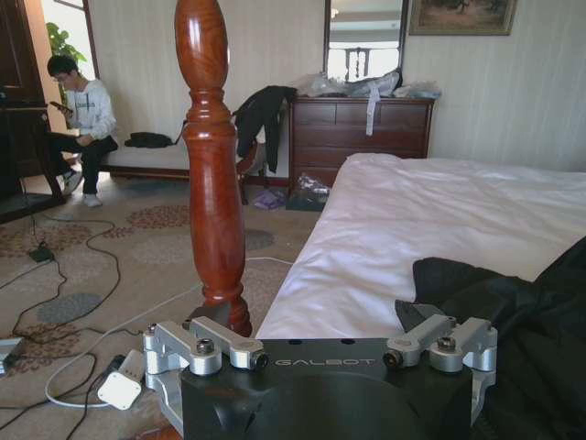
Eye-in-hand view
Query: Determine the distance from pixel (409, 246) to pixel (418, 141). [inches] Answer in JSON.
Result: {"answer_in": 99.4}
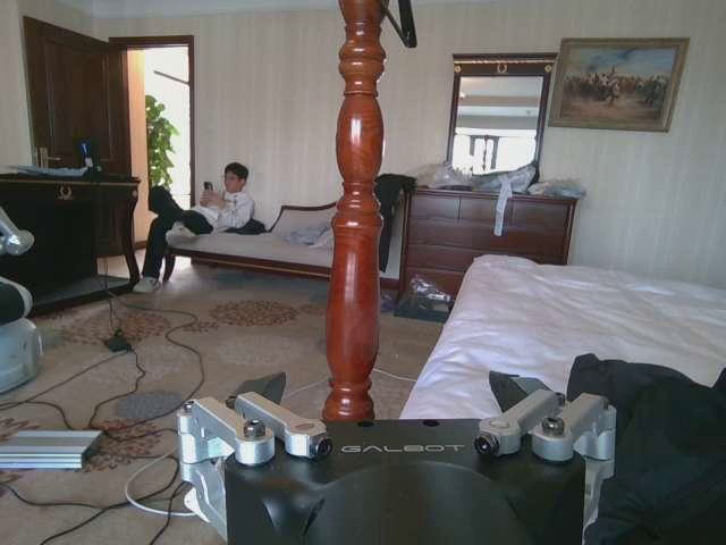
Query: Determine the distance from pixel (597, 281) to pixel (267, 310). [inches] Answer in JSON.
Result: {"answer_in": 84.1}
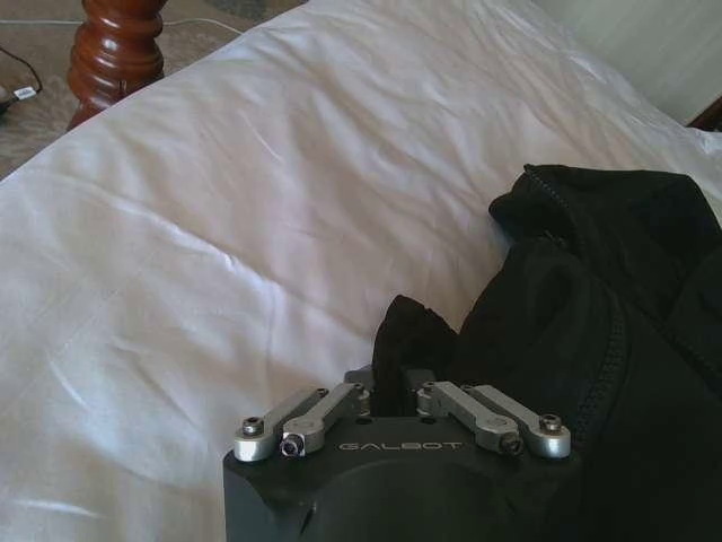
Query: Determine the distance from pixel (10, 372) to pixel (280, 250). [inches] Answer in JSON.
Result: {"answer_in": 5.1}
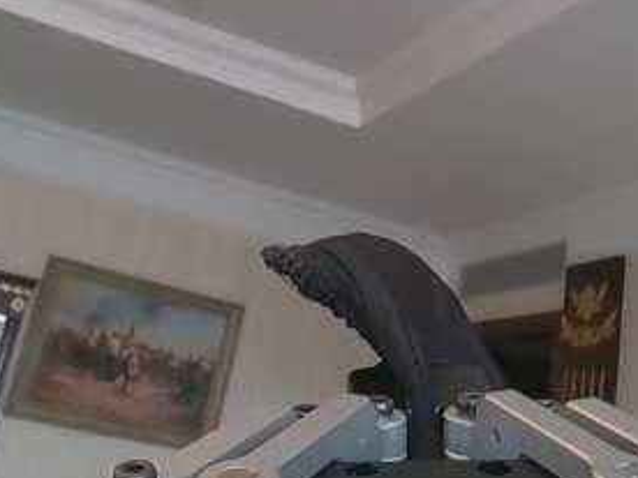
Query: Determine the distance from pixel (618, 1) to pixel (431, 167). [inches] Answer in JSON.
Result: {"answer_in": 54.0}
